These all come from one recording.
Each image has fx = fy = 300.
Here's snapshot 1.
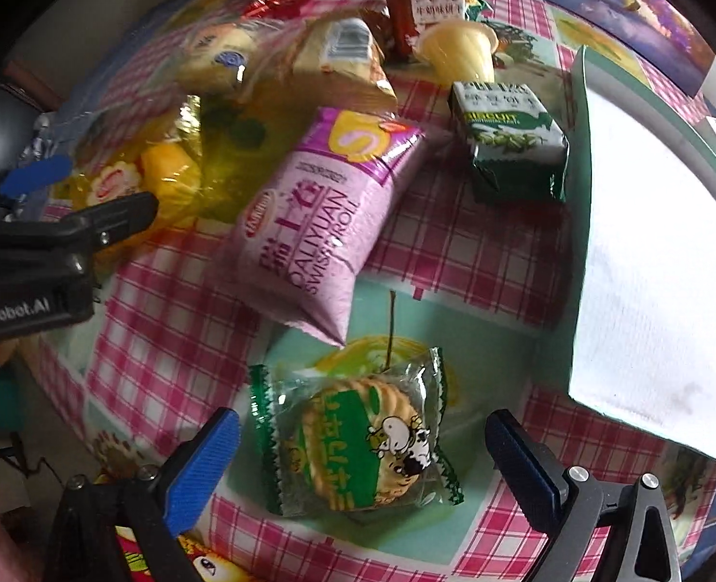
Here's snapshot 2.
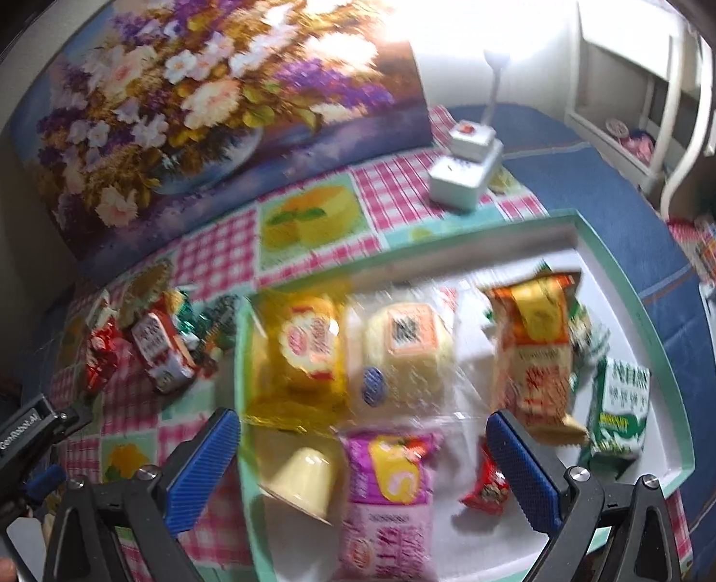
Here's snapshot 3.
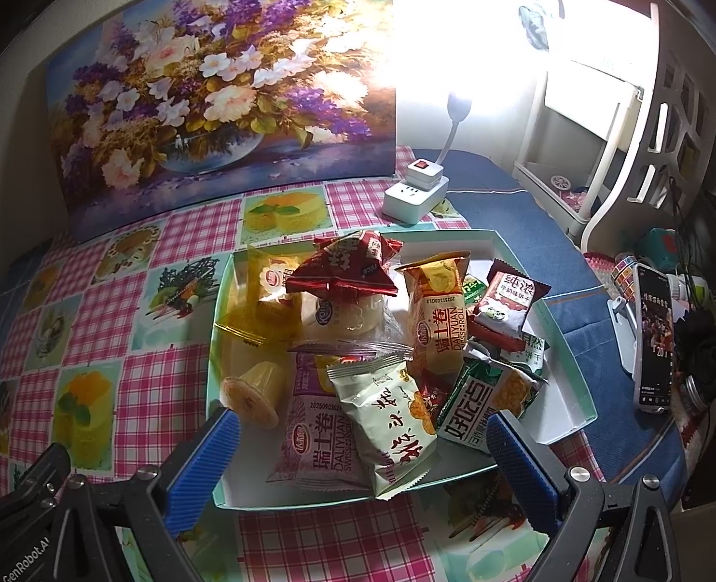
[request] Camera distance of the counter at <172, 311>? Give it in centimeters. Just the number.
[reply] 26.7
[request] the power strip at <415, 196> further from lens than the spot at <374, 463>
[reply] yes
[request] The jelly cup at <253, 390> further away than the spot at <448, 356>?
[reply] no
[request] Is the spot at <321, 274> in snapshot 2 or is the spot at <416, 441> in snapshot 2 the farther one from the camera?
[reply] spot at <321, 274> in snapshot 2
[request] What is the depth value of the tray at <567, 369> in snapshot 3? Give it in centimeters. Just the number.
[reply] 20.8
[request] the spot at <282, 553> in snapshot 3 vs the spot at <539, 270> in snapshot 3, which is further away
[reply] spot at <539, 270> in snapshot 3
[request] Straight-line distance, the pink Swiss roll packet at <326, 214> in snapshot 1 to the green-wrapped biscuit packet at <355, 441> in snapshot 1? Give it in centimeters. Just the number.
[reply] 7.7
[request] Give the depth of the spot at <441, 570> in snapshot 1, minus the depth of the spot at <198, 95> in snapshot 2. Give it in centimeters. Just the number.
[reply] -16.7
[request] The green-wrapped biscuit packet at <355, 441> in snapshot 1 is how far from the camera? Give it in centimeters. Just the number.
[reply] 9.3
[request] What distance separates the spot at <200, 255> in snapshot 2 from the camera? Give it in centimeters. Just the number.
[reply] 32.7
